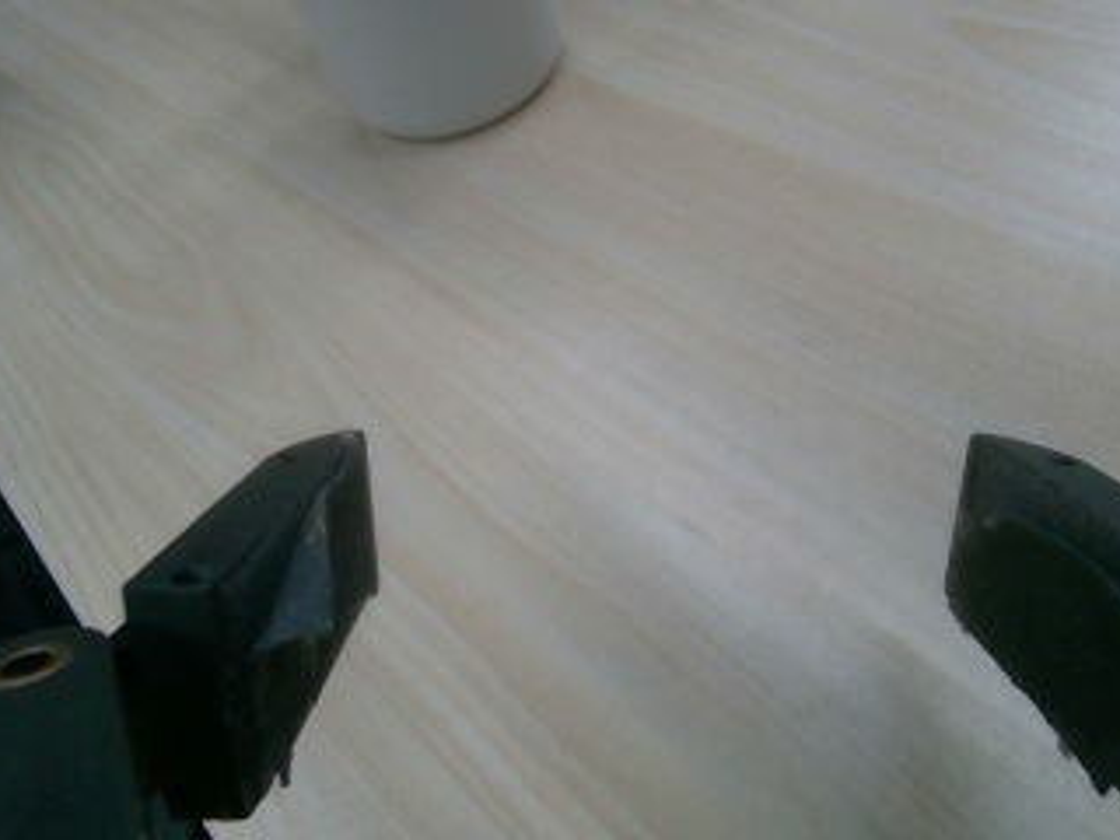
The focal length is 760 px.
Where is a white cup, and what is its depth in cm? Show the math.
Pixel: (439, 61)
Opposite edges: (334, 70), (547, 70)
Size in the image = 547 − 334 = 213 px
Real size ≈ 6.0 cm
Distance = focal length × real size ÷ size in the image = 760 × 6.0 ÷ 213 = 21.4 cm
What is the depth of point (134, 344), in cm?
20.8
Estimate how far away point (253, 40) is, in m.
0.281
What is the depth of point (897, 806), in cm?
11.5
